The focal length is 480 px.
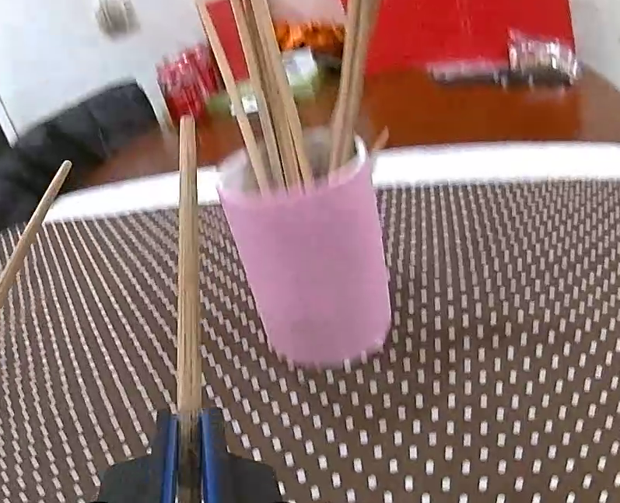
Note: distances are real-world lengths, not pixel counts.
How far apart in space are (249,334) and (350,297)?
0.09 metres

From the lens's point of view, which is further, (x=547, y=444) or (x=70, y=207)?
(x=70, y=207)

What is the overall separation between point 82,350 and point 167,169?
0.34 m

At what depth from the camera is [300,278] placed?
24.1 cm

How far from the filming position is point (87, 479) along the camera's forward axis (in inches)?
8.76

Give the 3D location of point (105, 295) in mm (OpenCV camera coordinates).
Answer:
(-172, 36, 379)

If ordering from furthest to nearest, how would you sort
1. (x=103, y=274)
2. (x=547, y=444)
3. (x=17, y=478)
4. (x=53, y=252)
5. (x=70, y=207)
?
(x=70, y=207) > (x=53, y=252) > (x=103, y=274) > (x=17, y=478) > (x=547, y=444)

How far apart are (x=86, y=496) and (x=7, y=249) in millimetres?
409

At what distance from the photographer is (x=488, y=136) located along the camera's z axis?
1.643ft

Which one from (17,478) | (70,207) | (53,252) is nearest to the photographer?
(17,478)

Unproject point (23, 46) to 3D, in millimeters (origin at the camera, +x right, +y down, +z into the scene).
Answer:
(-753, -608, 1083)

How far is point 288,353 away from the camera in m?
0.28

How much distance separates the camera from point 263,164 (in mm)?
270

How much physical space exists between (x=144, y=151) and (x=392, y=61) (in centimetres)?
45.8

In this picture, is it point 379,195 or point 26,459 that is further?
point 379,195

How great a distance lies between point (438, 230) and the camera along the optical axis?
36.4cm

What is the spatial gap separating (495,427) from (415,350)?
70 mm

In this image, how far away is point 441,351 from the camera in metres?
0.26

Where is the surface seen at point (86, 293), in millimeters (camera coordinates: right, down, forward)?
(-195, 35, 389)

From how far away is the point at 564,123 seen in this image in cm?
50.5

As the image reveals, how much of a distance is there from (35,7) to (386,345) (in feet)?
4.17

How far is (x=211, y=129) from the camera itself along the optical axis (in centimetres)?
73.0

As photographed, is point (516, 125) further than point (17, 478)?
Yes
